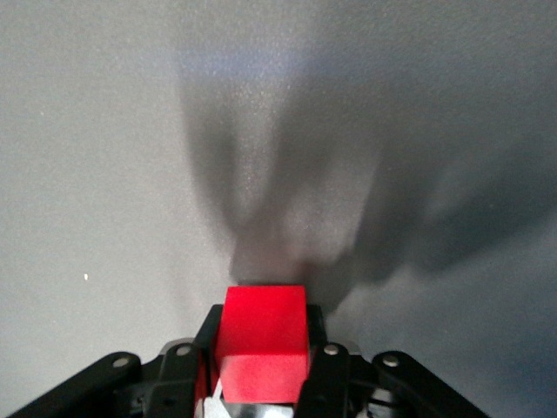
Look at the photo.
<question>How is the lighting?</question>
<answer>It's uneven, with soft dark shadows spreading across the upper and right parts of the surface.</answer>
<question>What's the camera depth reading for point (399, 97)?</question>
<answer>The camera is 10.1 cm from point (399, 97).</answer>
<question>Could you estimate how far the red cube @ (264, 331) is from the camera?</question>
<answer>About 13.2 cm from the camera.</answer>
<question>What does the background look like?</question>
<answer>A plain grey surface</answer>
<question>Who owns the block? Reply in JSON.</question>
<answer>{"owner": null, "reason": "can't tell from the photo"}</answer>
